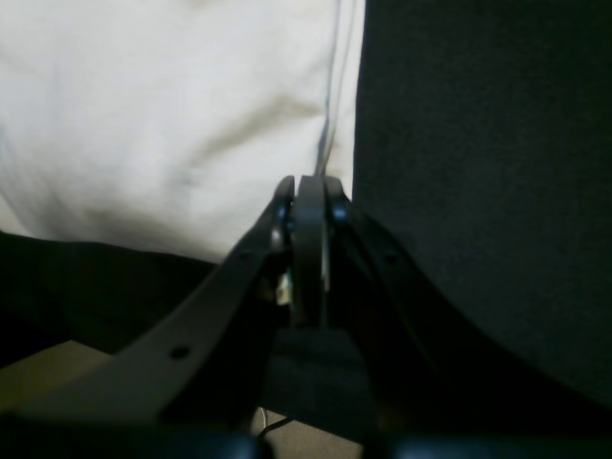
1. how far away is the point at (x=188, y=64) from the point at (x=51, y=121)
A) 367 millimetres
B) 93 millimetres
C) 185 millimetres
B)
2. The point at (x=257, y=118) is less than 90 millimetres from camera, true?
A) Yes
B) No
B)
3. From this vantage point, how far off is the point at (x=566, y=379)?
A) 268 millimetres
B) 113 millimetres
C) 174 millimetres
C)
